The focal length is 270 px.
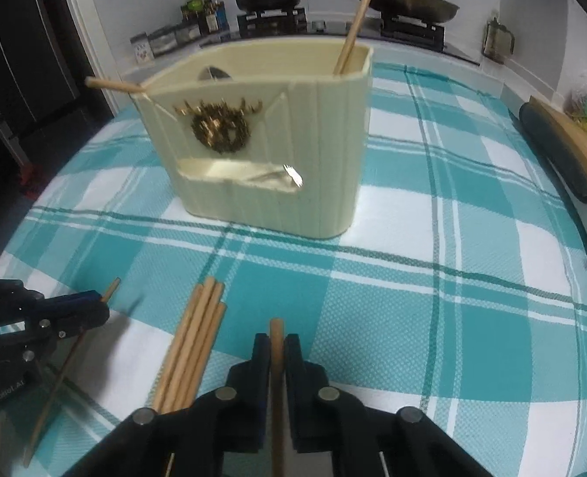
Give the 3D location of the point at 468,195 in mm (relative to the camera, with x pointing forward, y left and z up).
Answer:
(224, -176, 48)

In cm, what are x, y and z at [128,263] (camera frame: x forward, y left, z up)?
(20.4, 14.5, -1.9)

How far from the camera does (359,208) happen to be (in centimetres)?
22.0

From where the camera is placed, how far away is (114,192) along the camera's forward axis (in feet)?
0.89

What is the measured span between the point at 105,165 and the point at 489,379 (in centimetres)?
50.7

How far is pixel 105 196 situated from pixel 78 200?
0.06 meters

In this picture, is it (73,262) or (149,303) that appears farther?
(73,262)

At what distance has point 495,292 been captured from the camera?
162 mm

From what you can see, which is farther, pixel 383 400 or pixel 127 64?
pixel 127 64

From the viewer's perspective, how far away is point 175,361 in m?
0.15

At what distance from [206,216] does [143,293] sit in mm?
85

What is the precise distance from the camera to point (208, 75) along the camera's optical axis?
8.29 inches

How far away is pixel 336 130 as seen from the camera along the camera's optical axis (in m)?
0.13

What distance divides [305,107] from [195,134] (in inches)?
2.84

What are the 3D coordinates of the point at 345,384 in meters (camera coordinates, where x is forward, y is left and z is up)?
(0.138, -0.032, -0.084)

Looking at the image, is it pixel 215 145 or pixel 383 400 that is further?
pixel 215 145

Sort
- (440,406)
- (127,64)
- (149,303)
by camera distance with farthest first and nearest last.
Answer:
(127,64) > (149,303) > (440,406)

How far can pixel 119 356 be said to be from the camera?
0.493 feet

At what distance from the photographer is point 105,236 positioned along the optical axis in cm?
22.7

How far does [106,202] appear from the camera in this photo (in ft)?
0.86

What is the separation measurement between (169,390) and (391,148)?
0.30 meters

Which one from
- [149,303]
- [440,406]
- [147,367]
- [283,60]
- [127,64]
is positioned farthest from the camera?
[127,64]

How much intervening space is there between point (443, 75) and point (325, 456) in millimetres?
655
